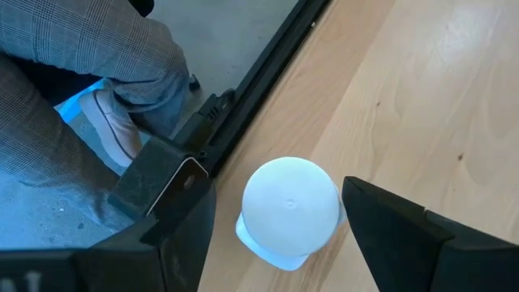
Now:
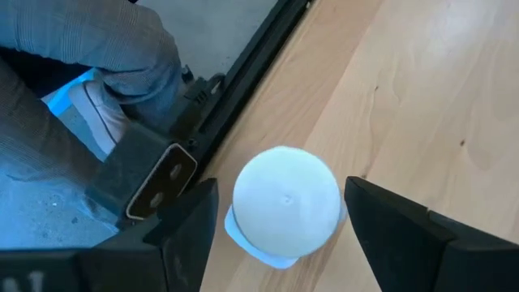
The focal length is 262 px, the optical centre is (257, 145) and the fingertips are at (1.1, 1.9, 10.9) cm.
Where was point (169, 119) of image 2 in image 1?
[183, 134]
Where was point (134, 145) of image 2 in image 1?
[152, 158]
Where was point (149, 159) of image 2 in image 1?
[166, 171]
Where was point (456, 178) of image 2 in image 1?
[454, 191]
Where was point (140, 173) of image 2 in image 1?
[158, 183]
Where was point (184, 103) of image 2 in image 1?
[198, 119]
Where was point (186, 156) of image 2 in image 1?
[199, 168]
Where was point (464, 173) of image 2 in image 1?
[462, 186]
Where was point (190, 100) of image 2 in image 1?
[203, 117]
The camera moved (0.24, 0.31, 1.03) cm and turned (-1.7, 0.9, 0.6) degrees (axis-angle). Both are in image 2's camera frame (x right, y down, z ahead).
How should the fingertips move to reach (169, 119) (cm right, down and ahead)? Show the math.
In image 1: (183, 134)
Lens distortion: small
Without the rotation = (183, 134) rotated by (1.7, -0.9, -0.6) degrees = (178, 127)
Parallax in x = 178 - 169 = 9 px, too small to triangulate
Depth by eye ≈ 14.3 cm
Right of the camera = (x - centre x) · depth / focal length = (169 - 257) · 14.3 / 262 = -4.8 cm
Down from the camera = (y - centre y) · depth / focal length = (119 - 145) · 14.3 / 262 = -1.4 cm
Offset = (right, down, depth) - fingertips = (-4.8, -1.4, 14.3) - (1.1, 1.9, 10.9) = (-5.9, -3.3, 3.4) cm
Between the fingers? no
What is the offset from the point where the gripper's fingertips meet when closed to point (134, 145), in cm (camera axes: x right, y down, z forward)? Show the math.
In image 1: (152, 158)
Lens distortion: small
Without the rotation = (152, 158) rotated by (1.7, -0.9, -0.6) degrees = (147, 151)
Parallax in x = 147 - 134 = 13 px
Pixels from centre = 147 - 257 = -110 px
Depth = (focal length · move right - pixels from centre · move ahead) / parallax = (262 · 0.24 - (-110) · 1.03) / 13 = (62.88 - (-113.3)) / 13 = 176.18 / 13 = 13.6 cm
Right of the camera = (x - centre x) · depth / focal length = (134 - 257) · 13.6 / 262 = -6.4 cm
Down from the camera = (y - centre y) · depth / focal length = (145 - 145) · 13.6 / 262 = 0.0 cm
Offset = (right, down, depth) - fingertips = (-6.4, 0.0, 13.6) - (1.1, 1.9, 10.9) = (-7.5, -1.9, 2.7) cm
Between the fingers? no
